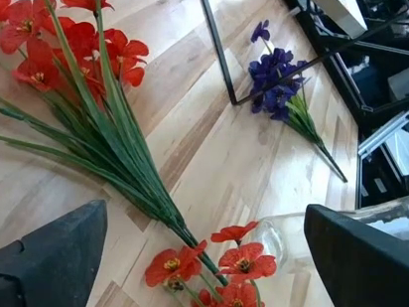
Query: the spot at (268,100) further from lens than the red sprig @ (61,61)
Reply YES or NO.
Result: YES
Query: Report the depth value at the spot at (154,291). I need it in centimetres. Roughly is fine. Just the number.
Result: 22
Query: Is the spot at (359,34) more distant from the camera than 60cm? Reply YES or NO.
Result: NO
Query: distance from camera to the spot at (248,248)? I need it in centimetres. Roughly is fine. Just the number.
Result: 20
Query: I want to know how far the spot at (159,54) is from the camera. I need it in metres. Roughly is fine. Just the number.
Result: 0.31
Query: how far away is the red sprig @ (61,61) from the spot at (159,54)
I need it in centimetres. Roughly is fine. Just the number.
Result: 14
